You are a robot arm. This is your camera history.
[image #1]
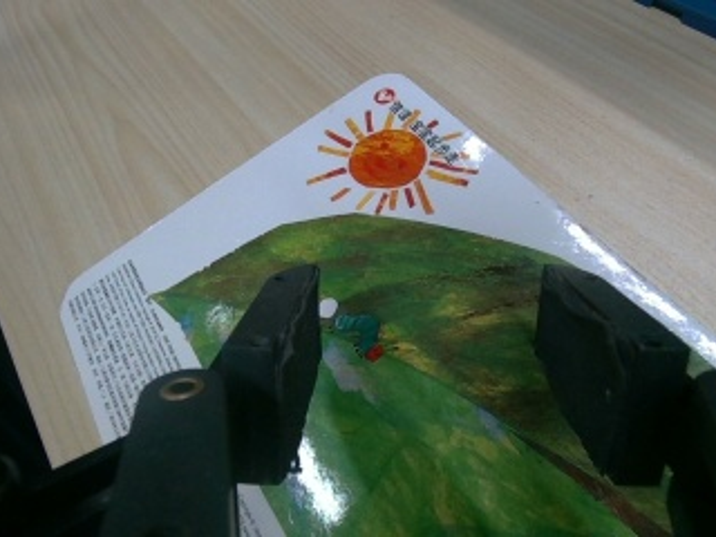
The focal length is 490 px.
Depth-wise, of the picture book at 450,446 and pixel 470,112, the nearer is the picture book at 450,446.
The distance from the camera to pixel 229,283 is 14.4 cm.
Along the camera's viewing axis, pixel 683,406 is 6.4 cm out.
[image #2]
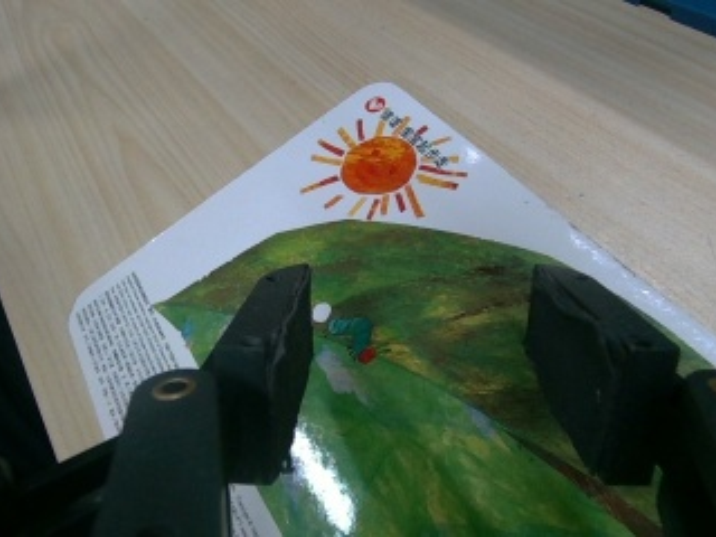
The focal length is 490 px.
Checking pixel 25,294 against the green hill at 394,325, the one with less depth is the green hill at 394,325.
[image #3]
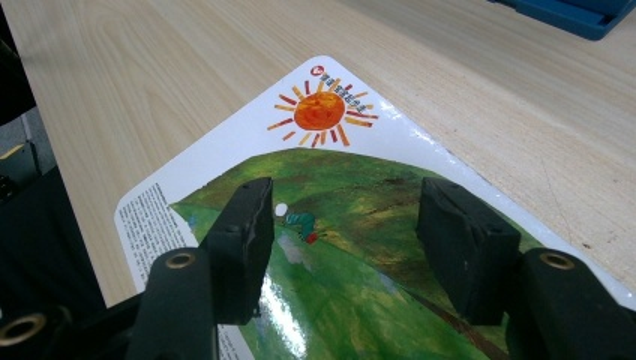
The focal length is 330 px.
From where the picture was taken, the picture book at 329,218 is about 12.3 cm away.
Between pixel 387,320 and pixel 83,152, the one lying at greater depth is pixel 83,152.
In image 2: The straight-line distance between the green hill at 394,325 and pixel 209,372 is 6.0 cm.
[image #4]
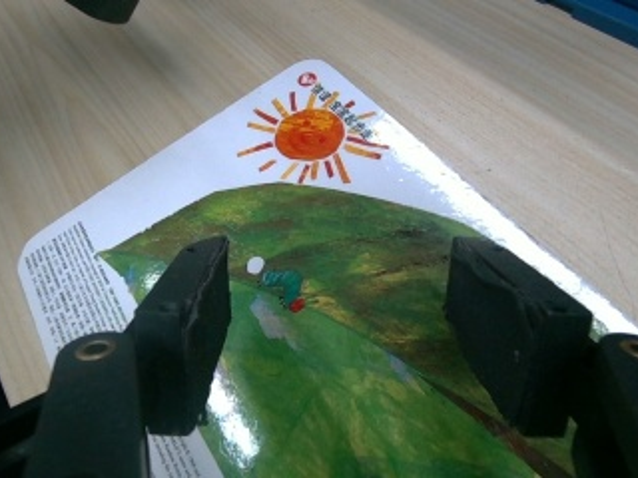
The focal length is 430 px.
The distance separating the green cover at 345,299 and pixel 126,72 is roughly 14.6 cm.
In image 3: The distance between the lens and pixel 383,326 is 10.0 cm.
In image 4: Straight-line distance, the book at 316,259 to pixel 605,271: 8.0 cm.
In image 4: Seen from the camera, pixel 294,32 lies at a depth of 18.2 cm.
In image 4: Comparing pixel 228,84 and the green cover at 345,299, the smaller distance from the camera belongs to the green cover at 345,299.
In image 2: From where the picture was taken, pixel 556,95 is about 15.4 cm away.
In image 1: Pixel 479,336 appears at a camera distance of 11.4 cm.
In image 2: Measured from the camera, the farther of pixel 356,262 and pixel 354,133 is pixel 354,133.
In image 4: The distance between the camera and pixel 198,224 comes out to 14.2 cm.
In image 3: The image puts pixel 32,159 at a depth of 110.1 cm.
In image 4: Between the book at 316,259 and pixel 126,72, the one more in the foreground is the book at 316,259.
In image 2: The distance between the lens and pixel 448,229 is 13.7 cm.
